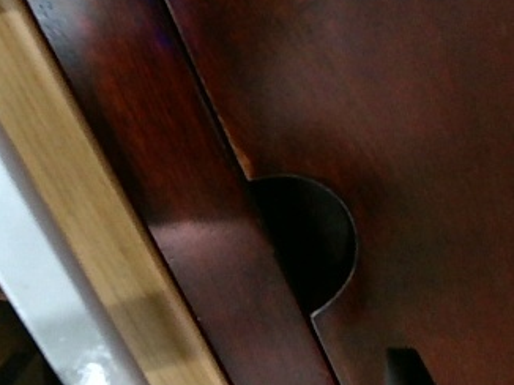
**Question:** In the wrist camera image, does the gripper need to move up or down to point straight at the white bar handle at (14, 240)?
**Answer:** Per the wrist feed, pointing the jaws at the white bar handle at (14, 240) needs a move up.

**Question:** Would a move to the left bring the gripper in line with the white bar handle at (14, 240)?
**Answer:** Yes.

